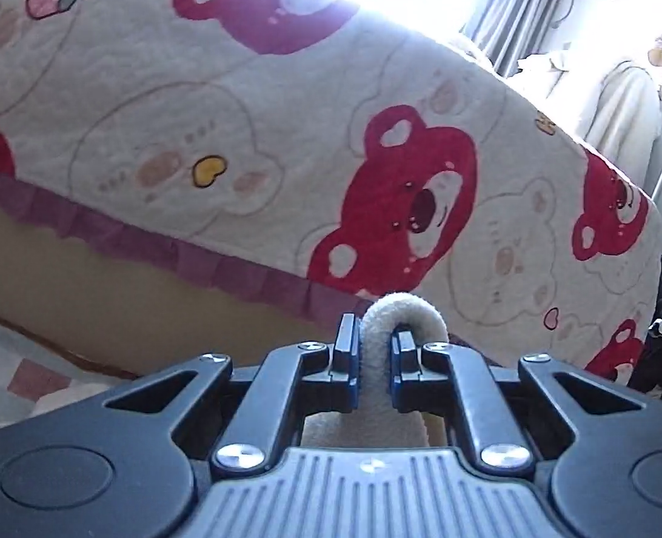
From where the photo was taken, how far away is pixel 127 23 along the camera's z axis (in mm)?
418

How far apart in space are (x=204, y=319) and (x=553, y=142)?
54.6 cm

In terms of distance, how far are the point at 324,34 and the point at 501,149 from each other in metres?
0.286

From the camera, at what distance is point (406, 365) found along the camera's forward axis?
0.112 meters

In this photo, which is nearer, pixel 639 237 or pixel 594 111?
pixel 639 237

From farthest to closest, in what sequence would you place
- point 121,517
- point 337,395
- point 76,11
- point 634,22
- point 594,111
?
point 634,22 → point 594,111 → point 76,11 → point 337,395 → point 121,517

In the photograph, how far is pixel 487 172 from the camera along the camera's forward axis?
1.911ft

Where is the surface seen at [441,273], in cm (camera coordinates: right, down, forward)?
(14.5, 0.7, 59.3)

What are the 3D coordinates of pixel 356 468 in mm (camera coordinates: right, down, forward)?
(3, 30, 63)

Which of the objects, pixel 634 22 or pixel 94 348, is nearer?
pixel 94 348

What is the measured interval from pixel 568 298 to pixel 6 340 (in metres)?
0.837

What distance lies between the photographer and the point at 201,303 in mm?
531

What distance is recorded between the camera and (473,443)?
0.216 ft

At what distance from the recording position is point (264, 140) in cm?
49.4

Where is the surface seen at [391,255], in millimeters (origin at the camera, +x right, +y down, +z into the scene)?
(75, -17, 556)

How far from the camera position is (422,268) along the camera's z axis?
1.887 ft

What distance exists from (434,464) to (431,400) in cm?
4.2

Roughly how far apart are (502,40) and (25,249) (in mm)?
2404

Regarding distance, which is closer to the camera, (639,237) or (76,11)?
(76,11)

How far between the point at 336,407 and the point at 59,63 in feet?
1.621

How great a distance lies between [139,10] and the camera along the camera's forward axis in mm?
420

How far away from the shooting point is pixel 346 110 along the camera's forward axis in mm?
515

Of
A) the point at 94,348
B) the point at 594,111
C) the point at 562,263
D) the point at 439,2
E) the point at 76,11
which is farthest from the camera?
the point at 439,2
